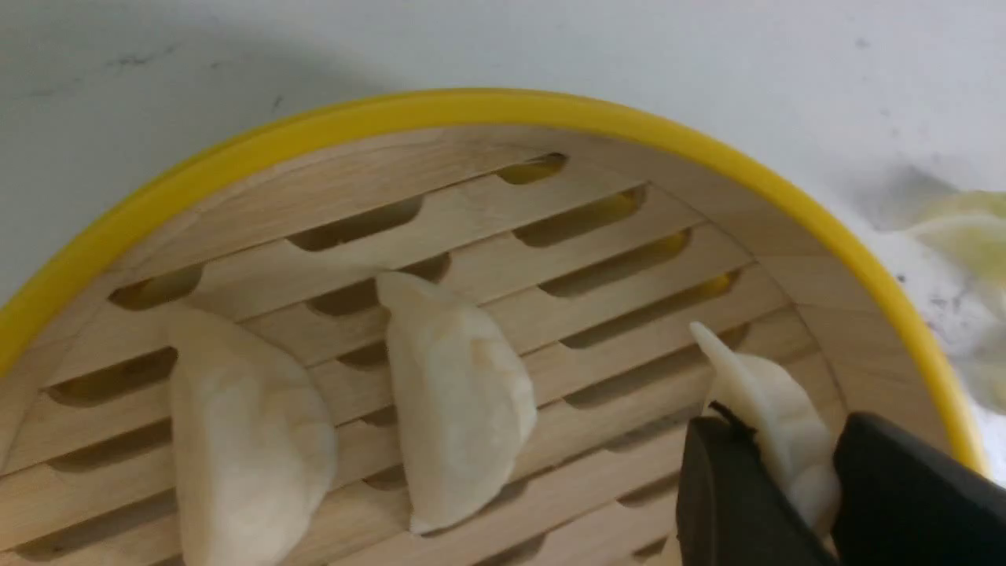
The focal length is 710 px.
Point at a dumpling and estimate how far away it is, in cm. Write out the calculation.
Location: (462, 390)
Edges: (448, 292), (479, 509)
Span in the image = sqrt((479 - 448)**2 + (509 - 292)**2) = 219 px
True span ~ 4.6 cm
Depth = focal length * true span / span in the image = 710 * 4.6 / 219 = 14.9 cm
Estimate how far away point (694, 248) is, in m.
0.179
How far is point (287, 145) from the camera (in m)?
0.120
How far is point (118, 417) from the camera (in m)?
0.142
